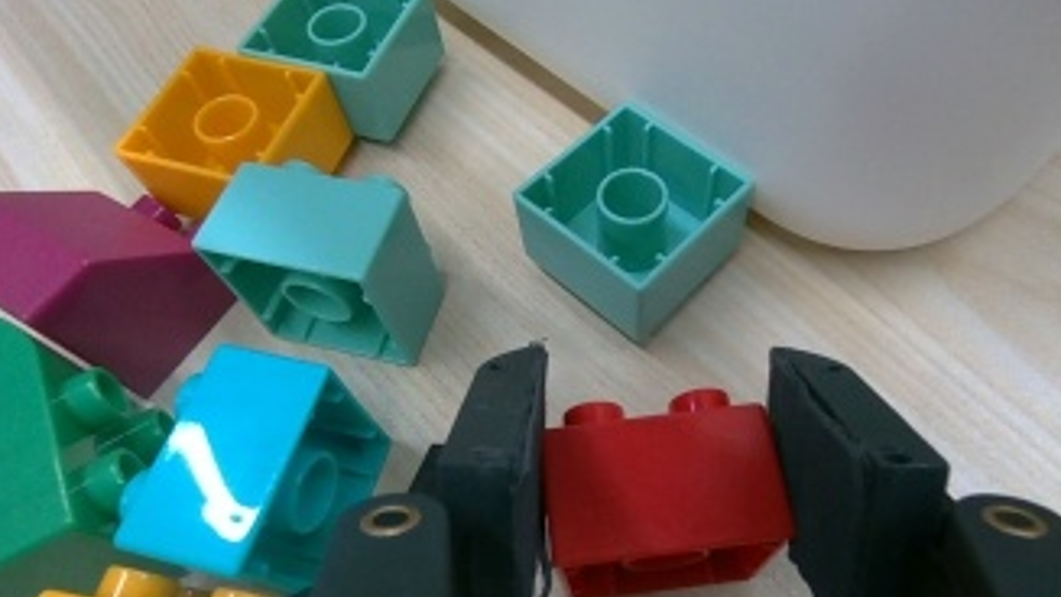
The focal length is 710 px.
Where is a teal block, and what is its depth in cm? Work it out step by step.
Position in the image: (634, 209)
Endpoints: (564, 284), (699, 148)
Size in the image = sqrt((699 - 564)**2 + (284 - 148)**2) = 192 px
Physical size ~ 3.6 cm
Distance = focal length * physical size / size in the image = 710 * 3.6 / 192 = 13.3 cm
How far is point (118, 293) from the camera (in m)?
0.122
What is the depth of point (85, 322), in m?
0.118
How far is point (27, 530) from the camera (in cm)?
9.4
